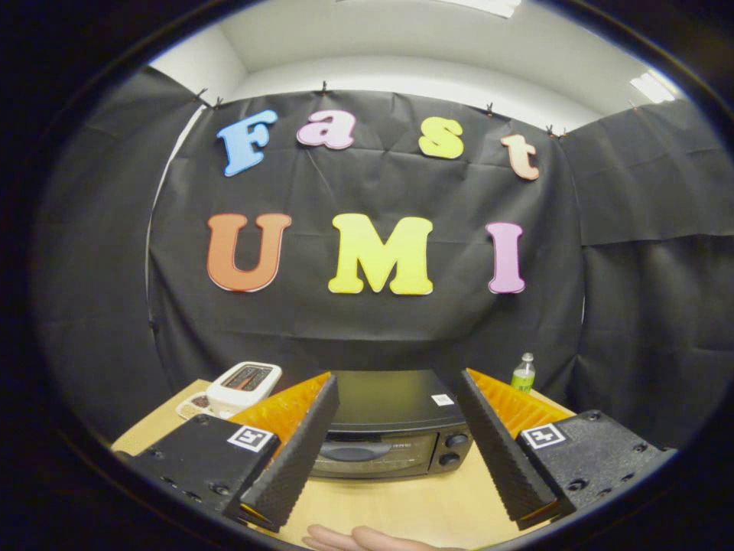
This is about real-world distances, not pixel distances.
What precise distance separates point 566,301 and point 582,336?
0.219m

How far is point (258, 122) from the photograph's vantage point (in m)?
0.800

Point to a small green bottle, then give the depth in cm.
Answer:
[522, 373], 47.9 cm

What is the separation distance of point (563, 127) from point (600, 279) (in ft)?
3.598

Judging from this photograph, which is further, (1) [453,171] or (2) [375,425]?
(1) [453,171]

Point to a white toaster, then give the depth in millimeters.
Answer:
[245, 386], 418 millimeters

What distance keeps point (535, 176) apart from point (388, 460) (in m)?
1.218

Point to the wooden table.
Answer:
(407,505)

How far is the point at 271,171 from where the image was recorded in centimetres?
79.6

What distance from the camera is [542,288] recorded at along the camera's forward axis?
80.1cm

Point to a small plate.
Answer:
(195, 404)

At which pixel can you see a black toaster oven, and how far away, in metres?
(392, 429), 0.265 metres

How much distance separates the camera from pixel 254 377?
1.529 feet

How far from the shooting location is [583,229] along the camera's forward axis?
2.563 feet

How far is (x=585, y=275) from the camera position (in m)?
0.774

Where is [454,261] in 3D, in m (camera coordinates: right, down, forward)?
(0.289, -0.056, 0.797)

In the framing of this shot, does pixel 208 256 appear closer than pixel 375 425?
No

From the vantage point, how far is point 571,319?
76.3cm

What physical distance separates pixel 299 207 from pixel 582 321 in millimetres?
1244

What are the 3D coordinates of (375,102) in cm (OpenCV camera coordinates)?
(0.1, -87.8, 85.4)

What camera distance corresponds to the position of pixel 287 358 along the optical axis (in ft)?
2.383
